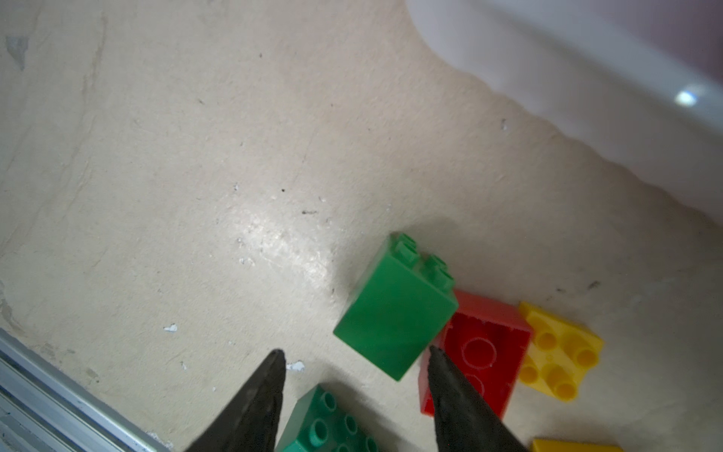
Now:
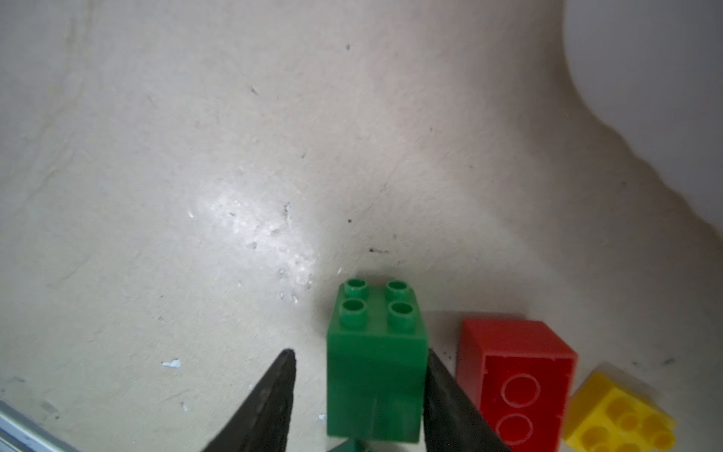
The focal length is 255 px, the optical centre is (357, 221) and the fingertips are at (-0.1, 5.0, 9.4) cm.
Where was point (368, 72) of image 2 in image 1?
[278, 70]
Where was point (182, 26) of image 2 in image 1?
[150, 66]
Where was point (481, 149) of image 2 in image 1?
[374, 114]
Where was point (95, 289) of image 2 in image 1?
[114, 272]
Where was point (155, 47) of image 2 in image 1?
[135, 84]
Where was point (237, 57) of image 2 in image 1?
[187, 80]
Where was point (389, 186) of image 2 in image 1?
[308, 157]
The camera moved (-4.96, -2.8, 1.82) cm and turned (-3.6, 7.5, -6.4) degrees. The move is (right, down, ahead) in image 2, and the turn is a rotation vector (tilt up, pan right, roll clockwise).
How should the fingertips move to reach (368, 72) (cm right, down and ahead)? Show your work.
Match in image 1: (278, 70)
Lens distortion: small
Corrected for the turn = (278, 70) rotated by (3.6, -7.5, 6.4) degrees = (256, 29)
Shift in x = 256 − 368 = -112 px
Pixels from centre = 256 − 357 = -101 px
Depth = (focal length × move right − pixels from centre × move ahead) / shift = (255 × (-4.96) − (-101) × 1.82) / (-112) = (-1264.8 − (-183.82)) / (-112) = -1080.98 / (-112) = 9.7 cm
Right of the camera ≈ 0.4 cm
Down from the camera ≈ -5.3 cm
From the fingertips = (right, down, depth) − fingertips = (0.4, -5.3, 9.7) − (-0.1, 5.0, 9.4) = (0.5, -10.3, 0.3) cm
Between the fingers? no
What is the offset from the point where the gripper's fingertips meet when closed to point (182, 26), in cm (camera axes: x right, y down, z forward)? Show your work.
Match in image 1: (150, 66)
Lens distortion: small
Corrected for the turn = (150, 66) rotated by (3.6, -7.5, 6.4) degrees = (99, -8)
Shift in x = 99 − 182 = -83 px
Pixels from centre = 99 − 357 = -258 px
Depth = (focal length × move right − pixels from centre × move ahead) / shift = (255 × (-4.96) − (-258) × 1.82) / (-83) = (-1264.8 − (-469.56)) / (-83) = -795.24 / (-83) = 9.6 cm
Right of the camera ≈ -6.7 cm
Down from the camera ≈ -6.9 cm
From the fingertips = (right, down, depth) − fingertips = (-6.7, -6.9, 9.6) − (-0.1, 5.0, 9.4) = (-6.6, -11.9, 0.2) cm
Between the fingers? no
